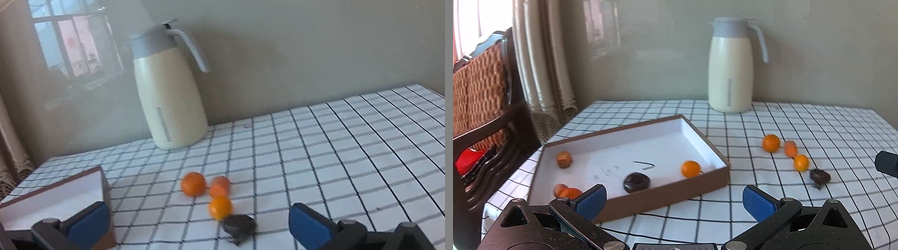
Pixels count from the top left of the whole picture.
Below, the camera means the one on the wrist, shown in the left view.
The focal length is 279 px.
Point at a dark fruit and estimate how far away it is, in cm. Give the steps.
Position in the image: (239, 225)
Opposite edges: (228, 234), (253, 218)
Apparent size = sqrt((253 - 228)^2 + (234 - 218)^2) = 30 px
Physical size ≈ 3.4 cm
Distance from the camera = focal length * physical size / apparent size = 279 * 3.4 / 30 = 31.6 cm
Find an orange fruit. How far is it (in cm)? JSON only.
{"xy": [220, 207], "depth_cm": 34.6}
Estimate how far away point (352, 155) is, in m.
0.392
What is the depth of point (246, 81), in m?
0.643
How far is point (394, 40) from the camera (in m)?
0.529
